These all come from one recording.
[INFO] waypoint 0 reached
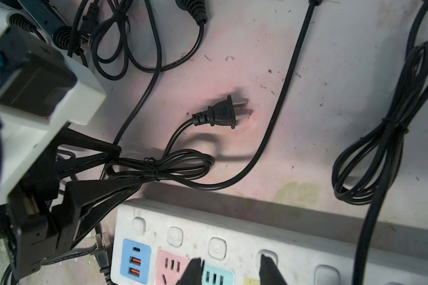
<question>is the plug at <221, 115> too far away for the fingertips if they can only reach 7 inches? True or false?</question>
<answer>False</answer>
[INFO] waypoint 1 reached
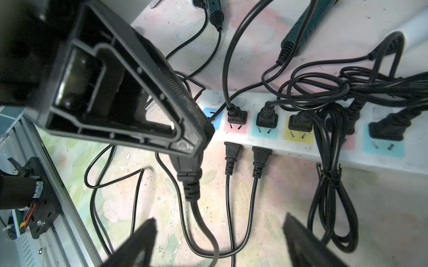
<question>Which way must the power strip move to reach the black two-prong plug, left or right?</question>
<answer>Left</answer>
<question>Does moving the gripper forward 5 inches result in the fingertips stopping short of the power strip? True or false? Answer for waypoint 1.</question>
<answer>False</answer>
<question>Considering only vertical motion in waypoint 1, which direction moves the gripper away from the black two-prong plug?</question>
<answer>Down</answer>
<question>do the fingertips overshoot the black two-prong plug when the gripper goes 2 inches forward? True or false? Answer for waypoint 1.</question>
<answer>False</answer>
